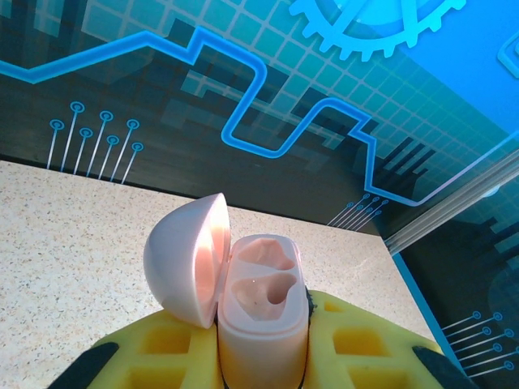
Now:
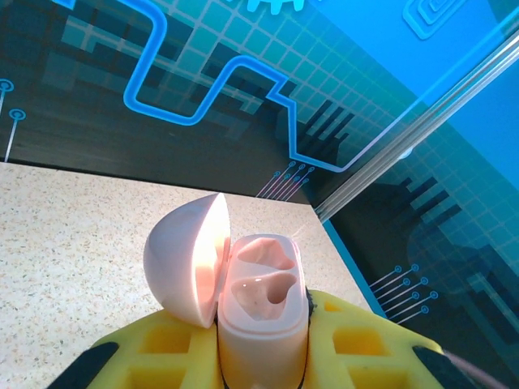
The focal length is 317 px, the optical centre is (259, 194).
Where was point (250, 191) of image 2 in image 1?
[322, 220]
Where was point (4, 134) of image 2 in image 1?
[125, 161]
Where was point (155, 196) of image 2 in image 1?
[236, 220]
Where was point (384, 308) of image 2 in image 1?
[459, 356]
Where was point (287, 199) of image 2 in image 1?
[357, 229]
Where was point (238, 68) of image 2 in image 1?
[324, 108]
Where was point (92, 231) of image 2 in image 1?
hidden
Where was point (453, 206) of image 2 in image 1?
out of view
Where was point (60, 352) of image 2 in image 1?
hidden
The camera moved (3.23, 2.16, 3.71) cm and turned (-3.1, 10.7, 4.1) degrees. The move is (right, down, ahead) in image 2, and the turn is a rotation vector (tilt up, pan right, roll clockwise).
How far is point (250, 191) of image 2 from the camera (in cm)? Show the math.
Same point in image 1: (322, 220)
Lens distortion: small
Without the rotation = (322, 220) rotated by (3.1, -10.7, -4.1) degrees = (263, 200)
Parallax in x = 263 - 250 = 13 px
Pixels from centre = 263 - 259 = 4 px
Depth = (focal length × move right - pixels from centre × move ahead) / parallax = (317 × 3.23 - 4 × 3.71) / 13 = (1023.91 - 14.84) / 13 = 1009.07 / 13 = 77.6 cm
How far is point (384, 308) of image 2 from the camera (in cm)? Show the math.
Same point in image 1: (459, 356)
Lens distortion: small
Without the rotation = (459, 356) rotated by (3.1, -10.7, -4.1) degrees = (390, 310)
Parallax in x = 390 - 384 = 6 px, too small to triangulate
Depth ≈ 82.6 cm
